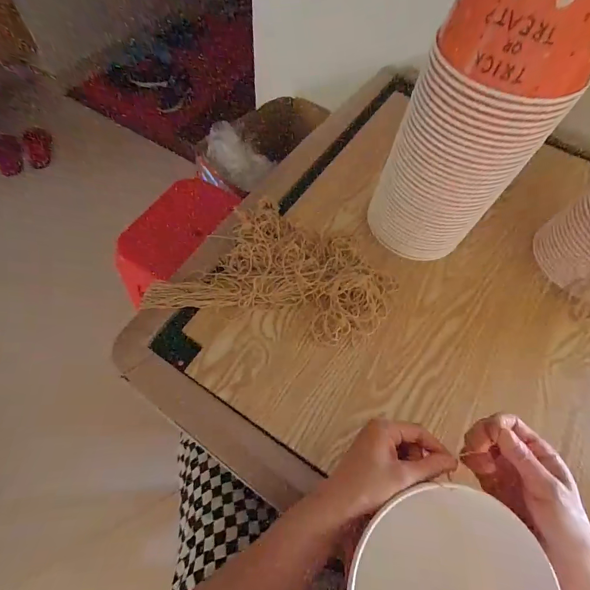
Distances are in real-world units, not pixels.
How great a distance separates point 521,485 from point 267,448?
0.261m

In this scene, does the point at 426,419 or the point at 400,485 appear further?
the point at 426,419

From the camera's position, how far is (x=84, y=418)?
447mm

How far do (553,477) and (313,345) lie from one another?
0.282 m

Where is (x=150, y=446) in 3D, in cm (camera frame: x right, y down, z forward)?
(-24.1, 25.3, 56.9)

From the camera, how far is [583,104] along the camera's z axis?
655 mm

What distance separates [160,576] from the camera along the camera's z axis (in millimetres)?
569

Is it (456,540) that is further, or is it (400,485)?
(456,540)

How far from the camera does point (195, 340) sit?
47.2 cm

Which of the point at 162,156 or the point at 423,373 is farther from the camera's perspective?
the point at 162,156

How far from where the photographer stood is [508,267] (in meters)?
0.562

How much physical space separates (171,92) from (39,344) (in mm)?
700

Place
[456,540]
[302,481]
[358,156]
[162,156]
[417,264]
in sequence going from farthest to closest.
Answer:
[162,156] → [358,156] → [417,264] → [302,481] → [456,540]

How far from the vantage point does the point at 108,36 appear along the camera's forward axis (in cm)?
67.2

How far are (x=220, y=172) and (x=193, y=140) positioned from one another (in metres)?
0.100

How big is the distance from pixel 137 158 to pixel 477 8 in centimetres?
71.2

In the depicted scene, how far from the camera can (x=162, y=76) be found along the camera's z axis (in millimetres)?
781

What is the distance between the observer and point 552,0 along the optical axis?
26.7cm

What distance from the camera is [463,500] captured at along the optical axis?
0.335m

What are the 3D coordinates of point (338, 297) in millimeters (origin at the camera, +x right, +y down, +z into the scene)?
(62, 4, 492)

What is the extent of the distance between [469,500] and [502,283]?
1.137 ft

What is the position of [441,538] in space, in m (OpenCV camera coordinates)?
(0.142, 0.235, 0.329)

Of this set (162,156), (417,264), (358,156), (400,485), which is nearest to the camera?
(400,485)
